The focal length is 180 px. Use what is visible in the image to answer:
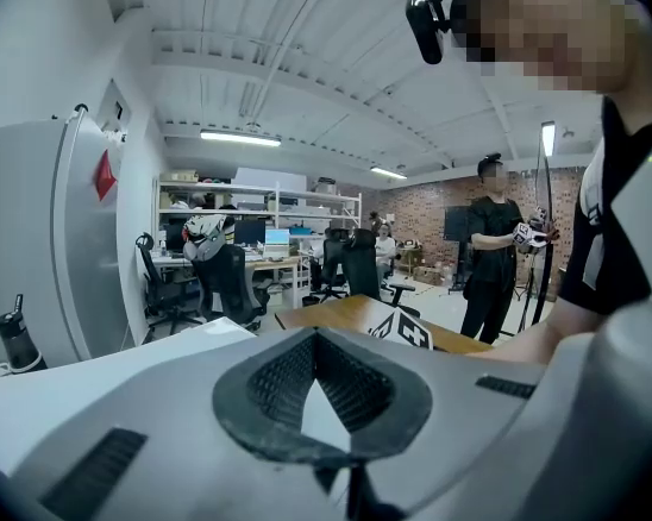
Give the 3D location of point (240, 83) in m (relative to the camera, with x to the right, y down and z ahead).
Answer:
(-0.969, -2.052, 1.387)

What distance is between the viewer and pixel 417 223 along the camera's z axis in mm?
4487

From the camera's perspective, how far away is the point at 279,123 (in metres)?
2.368

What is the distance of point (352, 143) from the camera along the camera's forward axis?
3.107m

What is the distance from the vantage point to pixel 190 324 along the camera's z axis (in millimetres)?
1789

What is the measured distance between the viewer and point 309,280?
316.6 cm

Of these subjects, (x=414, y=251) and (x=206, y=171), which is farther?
(x=414, y=251)

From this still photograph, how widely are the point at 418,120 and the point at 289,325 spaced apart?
3.191 meters

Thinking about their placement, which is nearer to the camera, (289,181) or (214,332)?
(214,332)

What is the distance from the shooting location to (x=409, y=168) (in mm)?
4059

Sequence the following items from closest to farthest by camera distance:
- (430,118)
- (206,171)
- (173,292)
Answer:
(173,292) → (430,118) → (206,171)

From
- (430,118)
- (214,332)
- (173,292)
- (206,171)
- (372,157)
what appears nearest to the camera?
(214,332)

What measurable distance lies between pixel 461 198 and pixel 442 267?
1665 millimetres

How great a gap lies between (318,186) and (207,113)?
92.21 inches

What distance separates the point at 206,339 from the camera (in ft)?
0.705

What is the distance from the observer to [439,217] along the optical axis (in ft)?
13.112

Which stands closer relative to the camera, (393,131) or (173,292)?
(173,292)

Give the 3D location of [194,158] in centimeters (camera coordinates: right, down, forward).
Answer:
(-238.3, -181.8, 247.7)

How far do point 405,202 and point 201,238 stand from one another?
4952 millimetres

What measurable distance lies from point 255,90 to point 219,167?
6.399 feet

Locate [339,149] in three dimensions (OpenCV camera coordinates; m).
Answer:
(0.321, -2.357, 3.413)

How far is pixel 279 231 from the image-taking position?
8.326 feet

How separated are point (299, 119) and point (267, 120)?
20.51 inches
